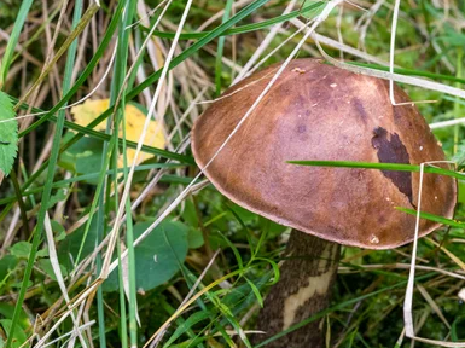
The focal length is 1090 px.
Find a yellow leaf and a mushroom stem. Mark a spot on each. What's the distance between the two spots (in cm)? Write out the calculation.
Yellow leaf: at (129, 127), depth ≈ 42.8 cm
Mushroom stem: at (298, 300), depth ≈ 41.0 cm
Difference across the image ≈ 9.3 cm
Depth difference = 42.8 - 41.0 = 1.8 cm
Straight-line distance = sqrt(difference across the image^2 + depth difference^2) = sqrt(9.3^2 + 1.8^2) = 9.5 cm
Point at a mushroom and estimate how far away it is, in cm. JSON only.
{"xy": [320, 192], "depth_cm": 34.6}
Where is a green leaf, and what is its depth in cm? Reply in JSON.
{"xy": [156, 254], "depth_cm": 40.3}
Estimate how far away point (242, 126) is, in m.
0.360
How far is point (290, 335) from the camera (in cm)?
41.6
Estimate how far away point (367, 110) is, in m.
0.357
